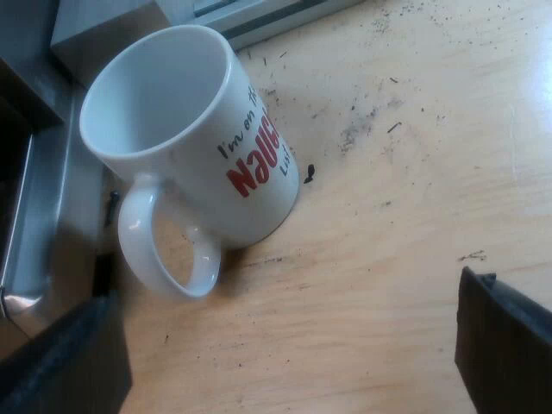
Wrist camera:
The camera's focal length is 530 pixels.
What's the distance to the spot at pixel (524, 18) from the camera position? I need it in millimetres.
It's 307 mm away.
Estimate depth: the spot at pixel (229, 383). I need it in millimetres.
Around 259 mm.
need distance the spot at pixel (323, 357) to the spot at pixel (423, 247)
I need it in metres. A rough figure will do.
Somewhere around 0.07 m.
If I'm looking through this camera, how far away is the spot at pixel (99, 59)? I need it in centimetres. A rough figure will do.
I'd estimate 34 cm.
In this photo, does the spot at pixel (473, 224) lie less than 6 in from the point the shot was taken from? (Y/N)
N
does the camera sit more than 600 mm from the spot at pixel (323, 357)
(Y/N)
N
